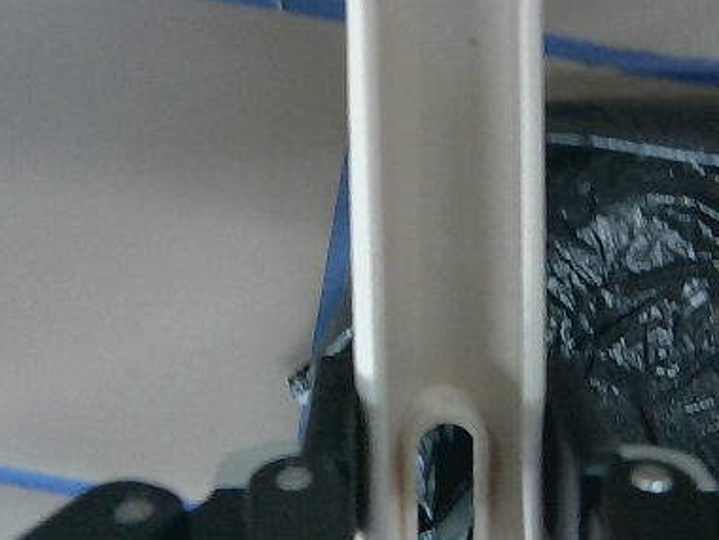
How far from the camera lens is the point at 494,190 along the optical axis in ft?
0.469

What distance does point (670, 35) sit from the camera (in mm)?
321

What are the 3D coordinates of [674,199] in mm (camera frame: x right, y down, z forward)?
(117, -26, 321)

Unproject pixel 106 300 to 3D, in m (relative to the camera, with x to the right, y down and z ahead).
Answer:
(-0.102, 0.012, 0.358)

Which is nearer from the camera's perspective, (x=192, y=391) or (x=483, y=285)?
(x=483, y=285)

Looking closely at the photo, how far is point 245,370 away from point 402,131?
23.2 centimetres

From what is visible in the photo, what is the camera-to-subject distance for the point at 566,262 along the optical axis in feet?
1.083

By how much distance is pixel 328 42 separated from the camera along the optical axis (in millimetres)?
329

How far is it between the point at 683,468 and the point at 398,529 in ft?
0.173

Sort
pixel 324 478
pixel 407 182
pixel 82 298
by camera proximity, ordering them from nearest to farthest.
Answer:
pixel 324 478
pixel 407 182
pixel 82 298

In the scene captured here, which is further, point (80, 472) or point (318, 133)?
point (80, 472)

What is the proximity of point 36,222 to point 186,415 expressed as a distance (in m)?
0.099

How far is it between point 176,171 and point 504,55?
22.4cm

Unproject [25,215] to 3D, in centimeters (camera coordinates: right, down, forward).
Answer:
(-13.3, -2.2, 35.1)

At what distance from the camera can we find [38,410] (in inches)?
14.65

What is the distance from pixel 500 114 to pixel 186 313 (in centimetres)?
23.8

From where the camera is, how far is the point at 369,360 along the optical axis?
145 millimetres

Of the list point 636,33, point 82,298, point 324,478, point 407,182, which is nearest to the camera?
point 324,478

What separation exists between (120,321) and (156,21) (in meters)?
0.120

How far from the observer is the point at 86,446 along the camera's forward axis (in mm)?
375

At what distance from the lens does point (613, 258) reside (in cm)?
32.8

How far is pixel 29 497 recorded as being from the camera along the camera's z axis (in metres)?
0.384

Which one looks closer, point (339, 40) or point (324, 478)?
point (324, 478)
